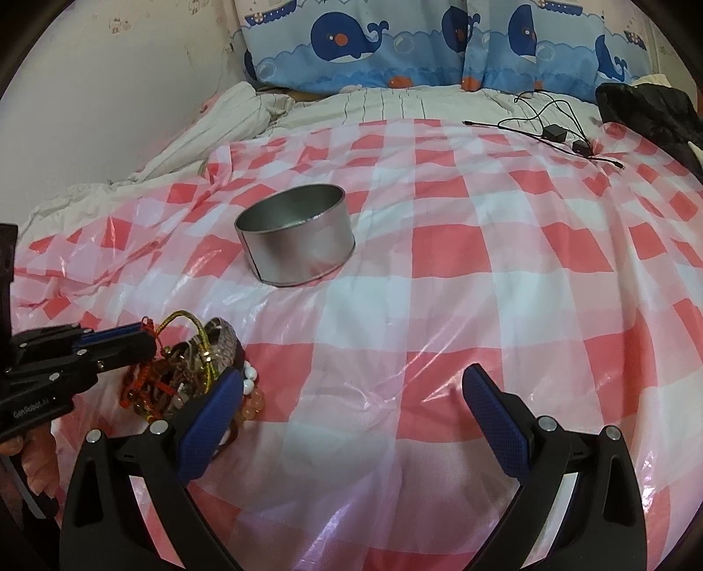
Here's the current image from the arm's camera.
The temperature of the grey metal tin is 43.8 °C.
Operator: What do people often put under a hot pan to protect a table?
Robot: A trivet or heat mat
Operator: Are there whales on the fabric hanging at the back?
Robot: Yes, there are whales on the hanging fabric.
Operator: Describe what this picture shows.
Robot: Black grippers are held over a plastic sheet with a round metal tin and a small pile of bead and cord jewellery on it.
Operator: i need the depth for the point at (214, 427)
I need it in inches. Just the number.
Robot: 3.2
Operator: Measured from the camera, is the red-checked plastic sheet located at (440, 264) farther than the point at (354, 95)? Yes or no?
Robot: no
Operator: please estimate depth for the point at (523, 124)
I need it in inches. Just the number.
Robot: 18.1
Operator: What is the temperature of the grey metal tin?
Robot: The grey metal tin is at 43.8 °C.
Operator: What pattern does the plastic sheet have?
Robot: Checked
